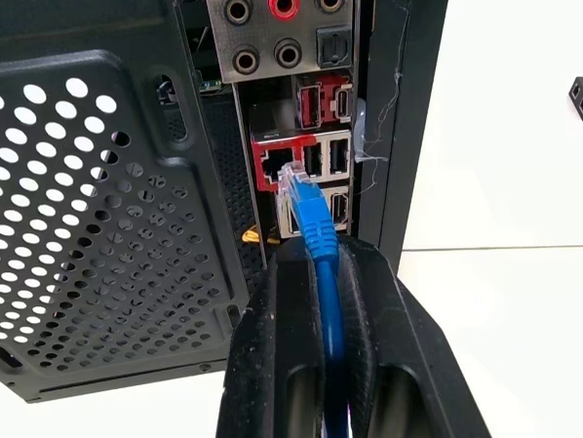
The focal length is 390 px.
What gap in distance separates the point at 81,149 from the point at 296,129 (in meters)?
0.06

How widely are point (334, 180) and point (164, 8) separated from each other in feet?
0.23

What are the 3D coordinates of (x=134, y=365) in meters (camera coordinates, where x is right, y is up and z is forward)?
(-0.071, -0.066, 0.171)

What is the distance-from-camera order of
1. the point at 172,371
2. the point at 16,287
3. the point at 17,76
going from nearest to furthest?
the point at 17,76 → the point at 16,287 → the point at 172,371

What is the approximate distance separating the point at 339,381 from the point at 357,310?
0.047 feet

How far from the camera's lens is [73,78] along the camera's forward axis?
0.296 ft

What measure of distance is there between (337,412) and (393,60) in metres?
0.08

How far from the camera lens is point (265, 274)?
75 millimetres

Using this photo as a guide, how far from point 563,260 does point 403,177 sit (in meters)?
0.19

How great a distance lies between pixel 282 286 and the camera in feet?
0.23

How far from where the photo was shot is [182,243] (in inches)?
5.04

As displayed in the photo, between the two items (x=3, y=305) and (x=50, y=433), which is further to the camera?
(x=50, y=433)

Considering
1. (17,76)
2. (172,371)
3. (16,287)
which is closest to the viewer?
(17,76)

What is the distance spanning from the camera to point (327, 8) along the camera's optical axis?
93 millimetres

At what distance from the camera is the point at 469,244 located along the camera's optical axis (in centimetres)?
24.6

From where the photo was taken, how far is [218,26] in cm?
9.2

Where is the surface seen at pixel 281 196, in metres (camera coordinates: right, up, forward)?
(-0.003, 0.008, 0.131)

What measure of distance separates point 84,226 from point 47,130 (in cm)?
3.3

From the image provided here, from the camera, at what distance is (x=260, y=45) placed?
0.318 feet

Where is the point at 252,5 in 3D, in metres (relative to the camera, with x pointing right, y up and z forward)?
(-0.009, 0.051, 0.091)

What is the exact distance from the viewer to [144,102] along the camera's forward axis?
9.8cm

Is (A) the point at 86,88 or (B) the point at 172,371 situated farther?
(B) the point at 172,371

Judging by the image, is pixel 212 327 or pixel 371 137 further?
pixel 212 327
